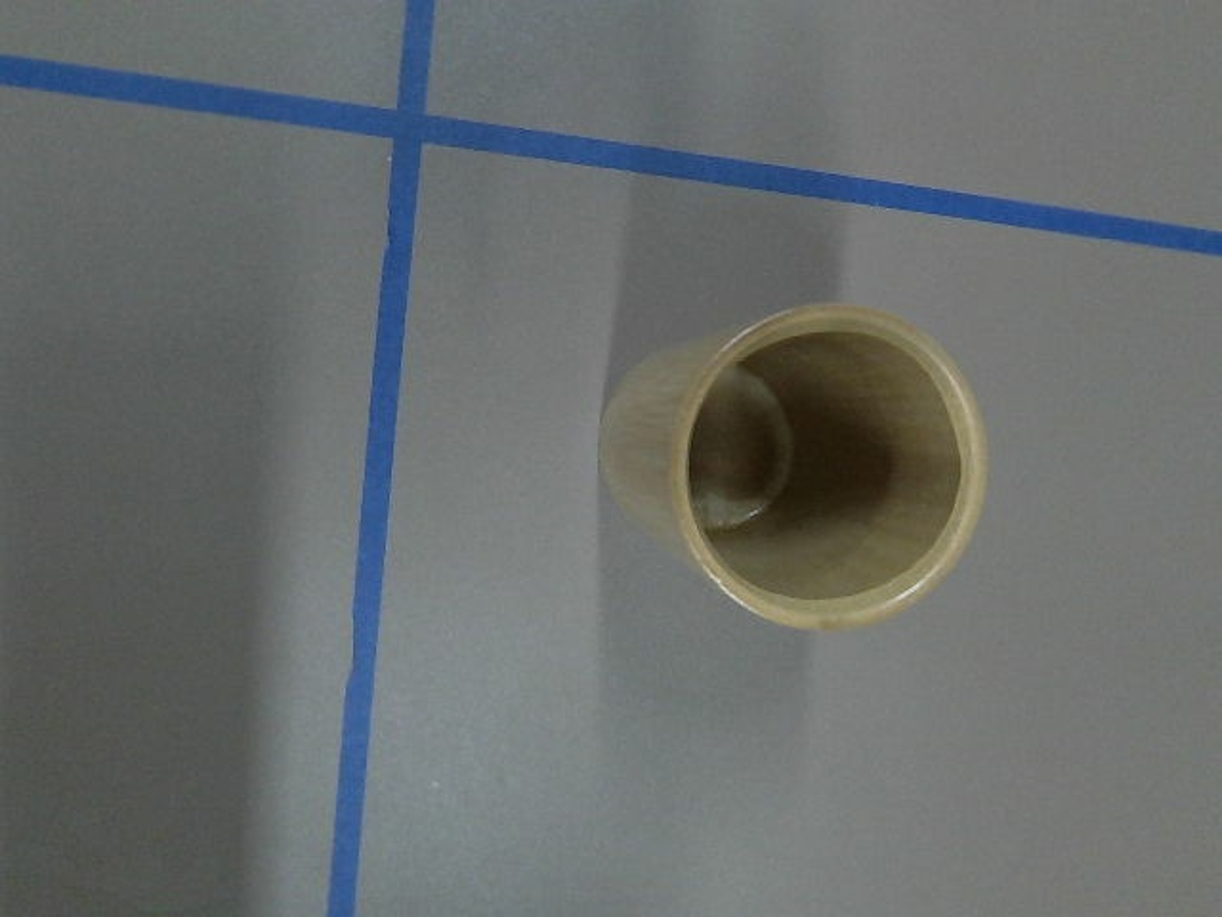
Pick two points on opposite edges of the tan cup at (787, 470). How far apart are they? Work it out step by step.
Physical size: about 8.2 cm
Edges: (703, 573), (908, 326)
Apparent size = sqrt((908 - 703)^2 + (573 - 326)^2) = 321 px
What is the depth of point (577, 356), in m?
0.334
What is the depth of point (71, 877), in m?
0.319
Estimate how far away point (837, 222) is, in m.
0.347
